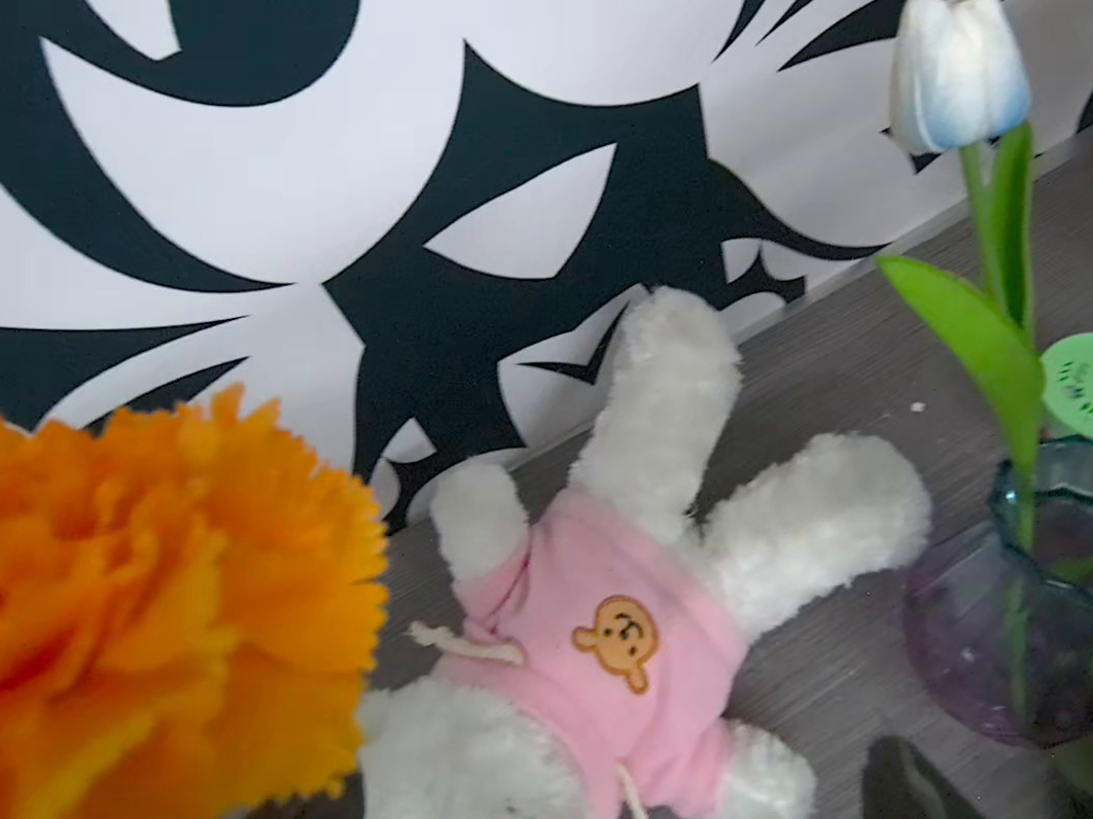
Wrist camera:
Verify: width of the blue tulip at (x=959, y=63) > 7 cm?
no

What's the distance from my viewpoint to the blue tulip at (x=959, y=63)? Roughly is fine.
about 19 cm

